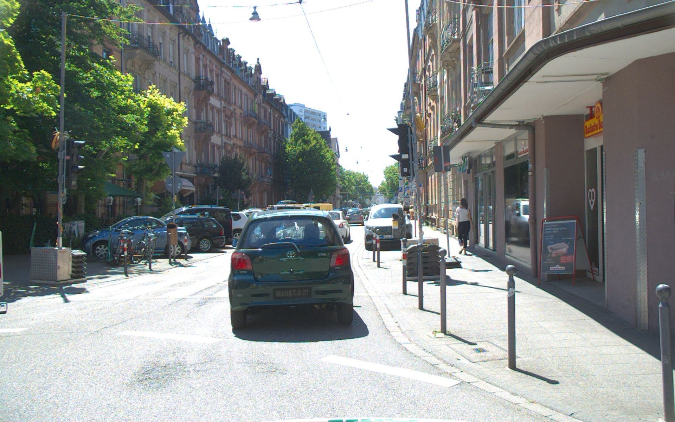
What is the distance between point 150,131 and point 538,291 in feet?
87.7

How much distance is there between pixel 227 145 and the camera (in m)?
63.8

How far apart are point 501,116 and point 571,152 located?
1.42 meters

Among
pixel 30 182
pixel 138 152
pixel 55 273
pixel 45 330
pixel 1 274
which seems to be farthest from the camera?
pixel 138 152

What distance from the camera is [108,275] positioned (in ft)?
50.1

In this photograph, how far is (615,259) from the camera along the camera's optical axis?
684 centimetres

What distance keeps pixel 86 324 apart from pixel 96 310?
1272 millimetres

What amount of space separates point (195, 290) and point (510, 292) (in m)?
6.10

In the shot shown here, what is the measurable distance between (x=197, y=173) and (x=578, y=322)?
4802cm

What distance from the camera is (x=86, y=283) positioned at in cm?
1352

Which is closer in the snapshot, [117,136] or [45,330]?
[45,330]

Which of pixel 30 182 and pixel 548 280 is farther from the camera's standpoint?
pixel 30 182

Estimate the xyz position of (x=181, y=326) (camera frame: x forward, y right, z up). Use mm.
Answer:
(7677, -2189, -1535)

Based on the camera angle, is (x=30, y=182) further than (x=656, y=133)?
Yes

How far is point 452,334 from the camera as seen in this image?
6882mm

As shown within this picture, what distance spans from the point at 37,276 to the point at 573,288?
11426 mm

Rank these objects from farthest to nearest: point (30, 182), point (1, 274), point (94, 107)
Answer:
1. point (94, 107)
2. point (30, 182)
3. point (1, 274)

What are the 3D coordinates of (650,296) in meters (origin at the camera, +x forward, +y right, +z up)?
(6.61, 3.58, -0.99)

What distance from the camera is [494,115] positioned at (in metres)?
10.5

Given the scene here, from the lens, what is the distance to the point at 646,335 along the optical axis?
20.6 ft

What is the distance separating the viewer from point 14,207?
2214 cm

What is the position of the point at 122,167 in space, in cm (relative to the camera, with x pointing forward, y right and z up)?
(3173, -1234, 212)

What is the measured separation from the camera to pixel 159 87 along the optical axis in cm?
4530
